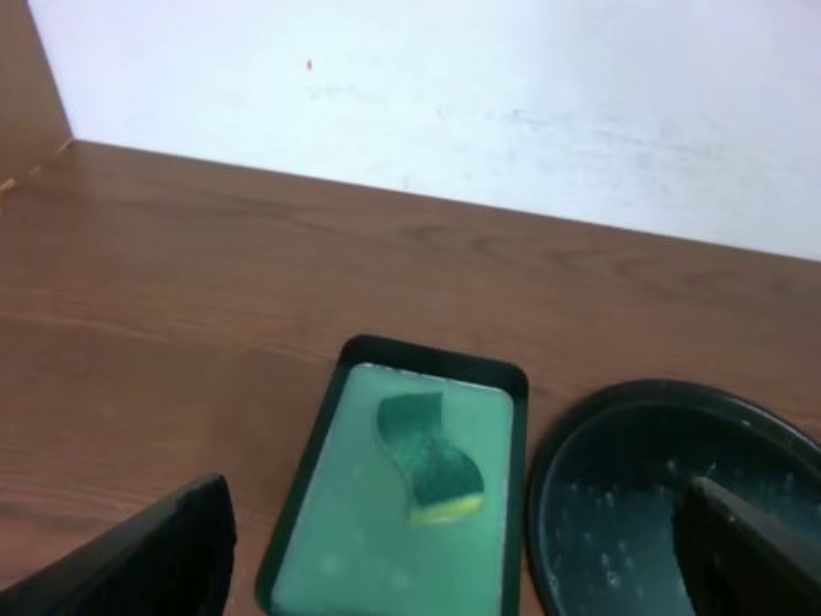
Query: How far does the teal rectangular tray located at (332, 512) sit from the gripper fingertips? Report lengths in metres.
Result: I'd put it at 0.404 m.
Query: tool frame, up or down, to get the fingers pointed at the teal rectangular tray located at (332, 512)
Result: It's down.
